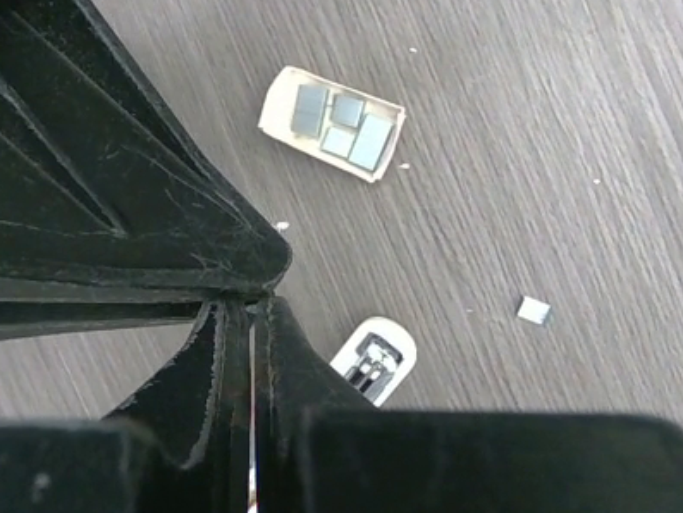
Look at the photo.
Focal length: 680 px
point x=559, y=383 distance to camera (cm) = 31.0
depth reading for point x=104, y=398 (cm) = 35.1
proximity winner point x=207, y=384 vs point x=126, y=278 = point x=207, y=384
